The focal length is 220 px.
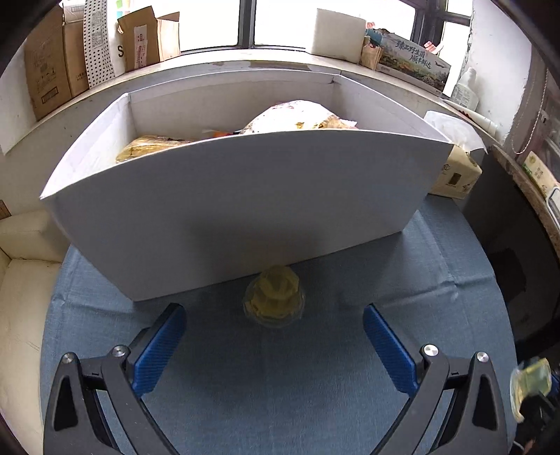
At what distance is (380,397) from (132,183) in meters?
0.206

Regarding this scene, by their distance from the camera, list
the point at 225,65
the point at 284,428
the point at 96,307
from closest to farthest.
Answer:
the point at 284,428, the point at 96,307, the point at 225,65

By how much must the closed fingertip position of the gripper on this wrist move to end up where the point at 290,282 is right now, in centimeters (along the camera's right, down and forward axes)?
(1.0, -0.7, 1.5)

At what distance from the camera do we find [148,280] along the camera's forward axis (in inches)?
5.22

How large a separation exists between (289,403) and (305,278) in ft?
0.333

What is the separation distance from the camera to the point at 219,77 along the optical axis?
0.650 ft

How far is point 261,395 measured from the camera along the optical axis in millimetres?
121

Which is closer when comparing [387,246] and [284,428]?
[284,428]

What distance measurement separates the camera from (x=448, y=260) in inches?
7.86

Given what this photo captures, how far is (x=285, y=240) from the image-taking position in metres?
0.149

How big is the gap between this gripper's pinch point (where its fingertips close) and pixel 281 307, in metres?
0.019

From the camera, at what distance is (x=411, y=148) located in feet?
0.372

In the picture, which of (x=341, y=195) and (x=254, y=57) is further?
(x=254, y=57)

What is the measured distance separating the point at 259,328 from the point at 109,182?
134 millimetres

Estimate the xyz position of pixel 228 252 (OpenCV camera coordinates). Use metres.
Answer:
(-0.031, 0.007, 0.138)

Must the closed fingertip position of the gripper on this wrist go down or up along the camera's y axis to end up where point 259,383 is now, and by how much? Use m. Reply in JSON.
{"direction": "down", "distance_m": 0.063}

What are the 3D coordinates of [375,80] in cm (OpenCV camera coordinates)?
(16.6, -27.0, 25.4)

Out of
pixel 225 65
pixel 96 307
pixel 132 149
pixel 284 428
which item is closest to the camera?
pixel 284 428

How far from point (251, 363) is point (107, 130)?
233mm

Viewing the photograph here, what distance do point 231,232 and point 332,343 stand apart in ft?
0.358

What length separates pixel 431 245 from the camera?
211 millimetres

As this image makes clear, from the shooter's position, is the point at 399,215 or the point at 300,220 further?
the point at 399,215

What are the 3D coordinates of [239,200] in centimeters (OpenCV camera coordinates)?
(-1.8, -2.1, 10.6)

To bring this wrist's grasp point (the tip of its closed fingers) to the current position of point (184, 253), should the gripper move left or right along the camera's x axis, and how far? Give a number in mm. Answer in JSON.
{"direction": "left", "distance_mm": 56}

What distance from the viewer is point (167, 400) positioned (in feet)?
0.356

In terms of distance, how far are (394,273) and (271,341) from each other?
0.133 m

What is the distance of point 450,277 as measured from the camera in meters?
0.185
